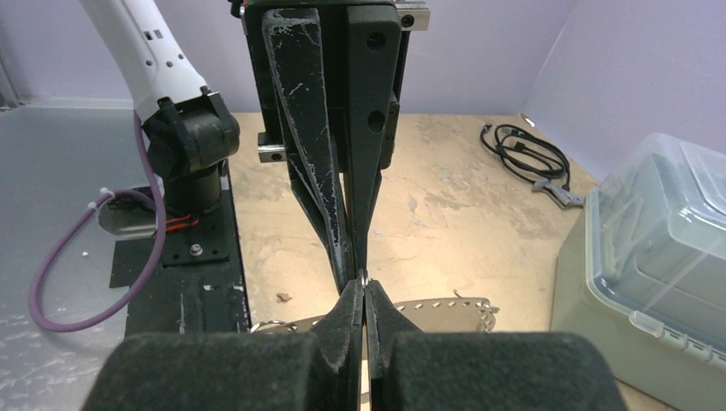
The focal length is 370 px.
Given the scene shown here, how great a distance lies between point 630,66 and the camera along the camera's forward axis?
27.94 inches

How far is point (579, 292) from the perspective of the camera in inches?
15.09

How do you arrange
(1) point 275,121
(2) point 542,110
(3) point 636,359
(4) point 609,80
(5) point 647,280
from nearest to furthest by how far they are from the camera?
(1) point 275,121 → (5) point 647,280 → (3) point 636,359 → (4) point 609,80 → (2) point 542,110

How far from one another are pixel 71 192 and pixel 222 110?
235 millimetres

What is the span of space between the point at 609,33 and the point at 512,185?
389 mm

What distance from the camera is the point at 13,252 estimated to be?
1.247ft

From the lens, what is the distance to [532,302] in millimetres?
474

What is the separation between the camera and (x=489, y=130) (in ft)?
2.716

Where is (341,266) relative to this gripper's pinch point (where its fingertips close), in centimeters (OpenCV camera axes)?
(-1.1, 0.0, 2.2)

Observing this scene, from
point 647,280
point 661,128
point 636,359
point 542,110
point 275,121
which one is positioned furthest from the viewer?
point 542,110

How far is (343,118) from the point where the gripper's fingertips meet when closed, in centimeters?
6.8

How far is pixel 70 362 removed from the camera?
0.313 metres

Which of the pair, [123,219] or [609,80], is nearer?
[123,219]

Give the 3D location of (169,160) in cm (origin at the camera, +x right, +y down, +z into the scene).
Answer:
(-20.5, -5.1, 37.6)

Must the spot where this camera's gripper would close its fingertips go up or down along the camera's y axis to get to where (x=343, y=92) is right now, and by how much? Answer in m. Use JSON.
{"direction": "up", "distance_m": 0.076}

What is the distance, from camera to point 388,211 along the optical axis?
21.72 inches

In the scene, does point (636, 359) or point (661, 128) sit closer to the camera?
point (636, 359)

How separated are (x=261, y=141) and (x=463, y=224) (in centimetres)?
41.0

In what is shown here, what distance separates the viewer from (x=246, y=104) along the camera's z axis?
704mm

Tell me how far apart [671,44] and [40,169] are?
999 millimetres

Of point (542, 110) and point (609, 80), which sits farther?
point (542, 110)

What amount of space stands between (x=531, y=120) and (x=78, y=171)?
939 mm

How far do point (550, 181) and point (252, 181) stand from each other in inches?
20.94

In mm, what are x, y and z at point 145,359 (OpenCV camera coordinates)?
(-20, 13, 33)

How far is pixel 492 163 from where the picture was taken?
2.376ft

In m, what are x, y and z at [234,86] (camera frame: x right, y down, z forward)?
(-0.247, -0.227, 0.674)

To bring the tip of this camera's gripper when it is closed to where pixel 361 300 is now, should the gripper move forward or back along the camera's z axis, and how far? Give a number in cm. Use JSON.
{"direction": "back", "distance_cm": 3.4}
